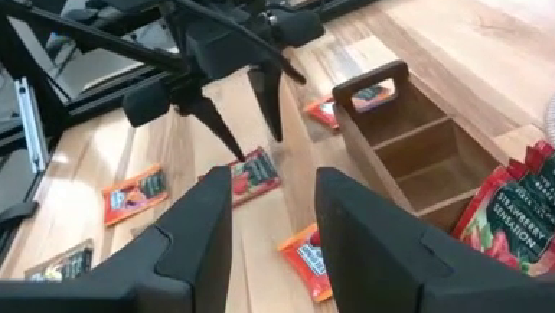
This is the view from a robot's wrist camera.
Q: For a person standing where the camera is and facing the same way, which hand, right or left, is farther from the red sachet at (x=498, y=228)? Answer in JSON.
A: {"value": "left"}
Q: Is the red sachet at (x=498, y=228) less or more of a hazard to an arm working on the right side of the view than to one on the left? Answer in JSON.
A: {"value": "more"}
